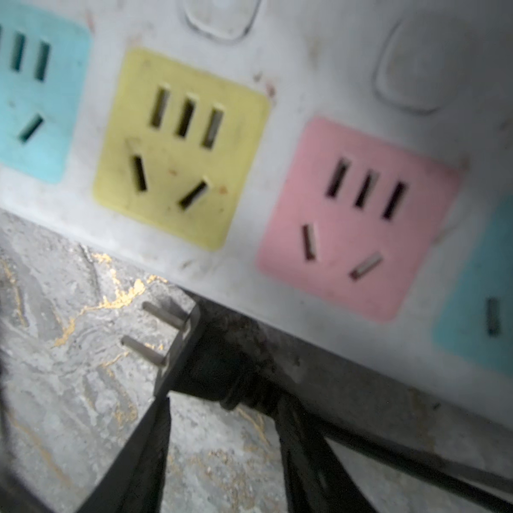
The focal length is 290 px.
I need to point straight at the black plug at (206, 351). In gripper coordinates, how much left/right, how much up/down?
0.3 inches to the left; 0.8 inches up.

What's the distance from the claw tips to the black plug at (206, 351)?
Roughly 0.9 inches.

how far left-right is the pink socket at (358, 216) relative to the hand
1.1 inches to the right.

